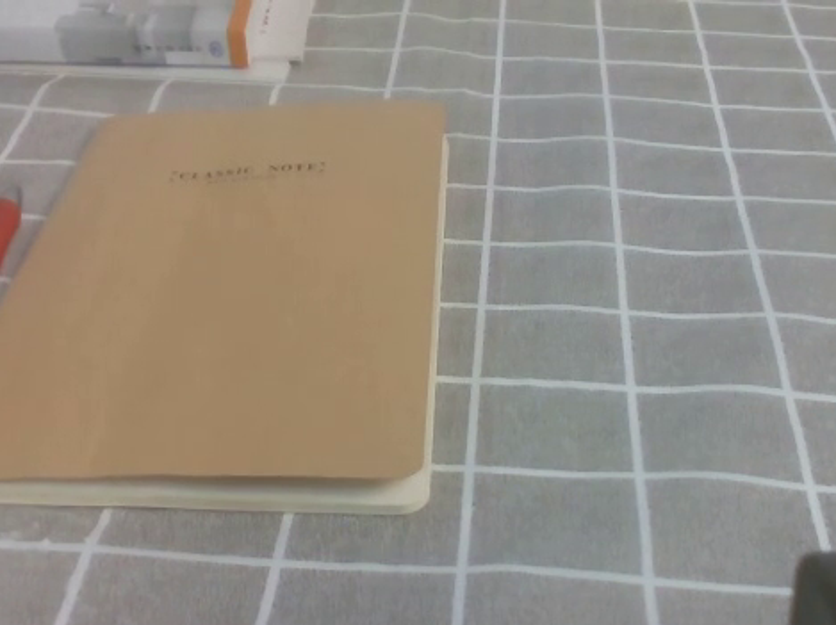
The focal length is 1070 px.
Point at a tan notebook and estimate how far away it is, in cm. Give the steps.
Pixel: (211, 337)
Opposite edges: (6, 297), (436, 308)
Size in pixels = √((436 − 6)² + (308 − 297)²) = 430 px
Actual size ≈ 13.6 cm
Distance from the camera = focal length × actual size / size in pixels = 1070 × 13.6 / 430 = 33.8 cm
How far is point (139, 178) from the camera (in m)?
0.39
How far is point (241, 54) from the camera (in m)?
0.47
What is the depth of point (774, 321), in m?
0.35
